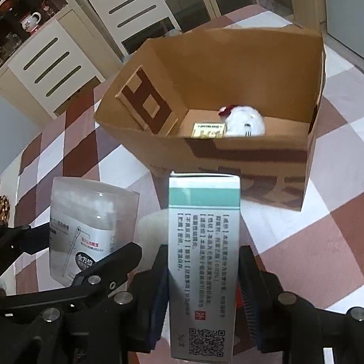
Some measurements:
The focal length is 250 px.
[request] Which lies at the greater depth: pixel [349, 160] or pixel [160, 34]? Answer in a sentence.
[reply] Of pixel [349, 160] and pixel [160, 34], the more distant from the viewpoint is pixel [160, 34].
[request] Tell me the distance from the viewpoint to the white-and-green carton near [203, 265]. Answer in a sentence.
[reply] The camera is separated from the white-and-green carton near [203, 265] by 9.8 cm.
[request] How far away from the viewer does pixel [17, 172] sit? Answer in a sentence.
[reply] The distance between the camera and pixel [17, 172] comes out to 63.8 cm.
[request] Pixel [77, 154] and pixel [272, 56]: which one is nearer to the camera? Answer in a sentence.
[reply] In this photo, of pixel [77, 154] and pixel [272, 56], the one closer to the camera is pixel [272, 56].
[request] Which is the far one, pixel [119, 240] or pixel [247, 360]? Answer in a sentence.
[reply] Out of pixel [119, 240] and pixel [247, 360], the one further from the camera is pixel [247, 360].
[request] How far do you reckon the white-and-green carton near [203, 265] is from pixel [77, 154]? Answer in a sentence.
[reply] From the white-and-green carton near [203, 265] to pixel [77, 154] it is 49.4 cm.
